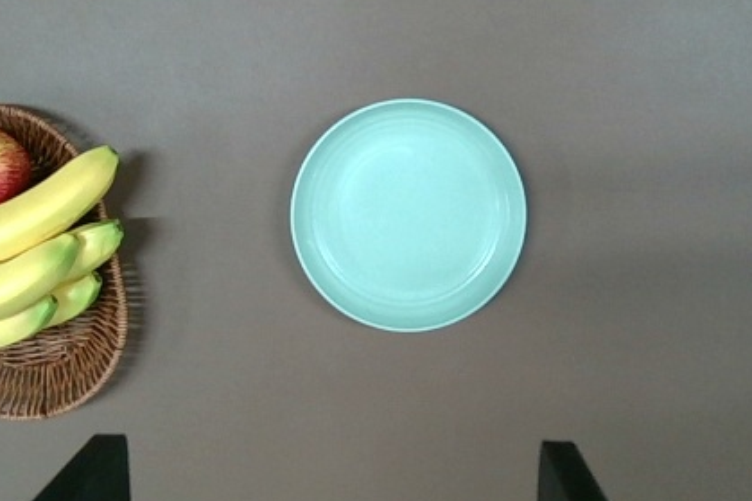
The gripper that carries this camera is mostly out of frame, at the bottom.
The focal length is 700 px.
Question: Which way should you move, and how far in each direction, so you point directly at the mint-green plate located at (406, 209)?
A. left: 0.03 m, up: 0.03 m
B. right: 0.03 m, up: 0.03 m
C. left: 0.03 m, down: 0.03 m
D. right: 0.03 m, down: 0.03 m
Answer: B

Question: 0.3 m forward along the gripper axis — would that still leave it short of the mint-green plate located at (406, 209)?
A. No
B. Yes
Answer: B

